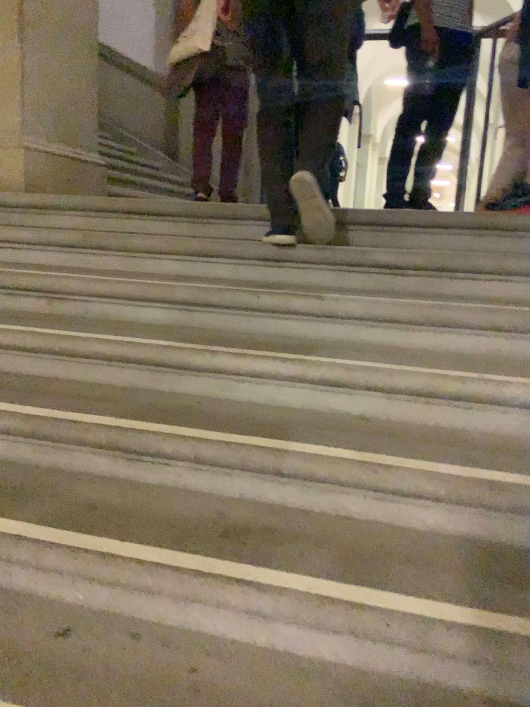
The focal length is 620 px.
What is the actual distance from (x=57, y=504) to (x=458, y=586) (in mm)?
923

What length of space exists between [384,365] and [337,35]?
124 cm

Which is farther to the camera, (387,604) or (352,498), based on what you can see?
(352,498)

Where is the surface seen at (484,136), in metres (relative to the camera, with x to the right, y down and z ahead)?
(1.15, -1.14, 3.23)

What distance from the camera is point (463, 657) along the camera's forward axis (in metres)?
1.17

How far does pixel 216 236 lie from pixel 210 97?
1.72 meters

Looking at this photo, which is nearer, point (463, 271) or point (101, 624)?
point (101, 624)

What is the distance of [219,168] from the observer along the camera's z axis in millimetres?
4014

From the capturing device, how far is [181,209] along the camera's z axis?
9.48 ft

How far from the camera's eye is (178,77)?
3.83 m

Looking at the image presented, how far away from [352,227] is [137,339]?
101cm

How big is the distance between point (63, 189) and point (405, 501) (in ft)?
9.01

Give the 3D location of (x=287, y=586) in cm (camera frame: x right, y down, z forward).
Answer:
(4, 45, 121)

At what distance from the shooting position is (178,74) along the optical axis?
382 centimetres

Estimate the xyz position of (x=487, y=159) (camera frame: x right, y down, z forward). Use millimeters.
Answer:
(1176, -1023, 3254)

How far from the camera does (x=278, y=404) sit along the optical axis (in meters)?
1.82

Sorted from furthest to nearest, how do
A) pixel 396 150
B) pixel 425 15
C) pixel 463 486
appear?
pixel 396 150
pixel 425 15
pixel 463 486

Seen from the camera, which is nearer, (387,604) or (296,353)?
(387,604)

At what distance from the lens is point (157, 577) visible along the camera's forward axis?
1289 millimetres

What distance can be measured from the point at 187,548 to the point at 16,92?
282 cm

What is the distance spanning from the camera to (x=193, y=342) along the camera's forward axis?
77.6 inches

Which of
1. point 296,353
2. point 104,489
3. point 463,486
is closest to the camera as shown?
point 463,486

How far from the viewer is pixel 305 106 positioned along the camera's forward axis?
89.0 inches
